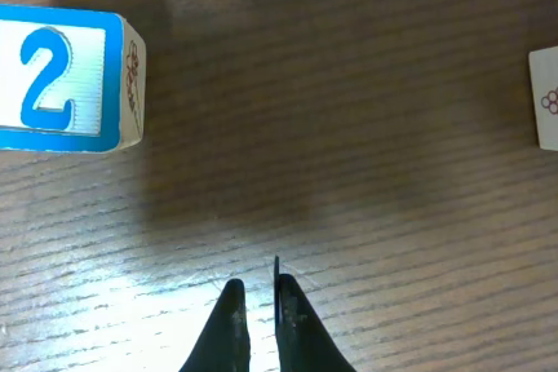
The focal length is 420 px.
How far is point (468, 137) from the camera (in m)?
0.13
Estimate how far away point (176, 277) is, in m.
0.12
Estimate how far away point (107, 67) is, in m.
0.09
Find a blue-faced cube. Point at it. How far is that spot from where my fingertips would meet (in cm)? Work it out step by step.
Where the fingertips would meet: pixel (251, 316), depth ≈ 9.5 cm
Blue-faced cube: pixel (62, 56), depth ≈ 8.7 cm
Forward = object depth − fingertip depth = 8.7 − 9.5 = -0.8 cm
Right of the fingertips ≈ -3.9 cm
Down from the fingertips ≈ -5.7 cm
Distance = √(forward² + right² + down²) = √((-0.8)² + (-3.9)² + (-5.7)²) = 7.0 cm
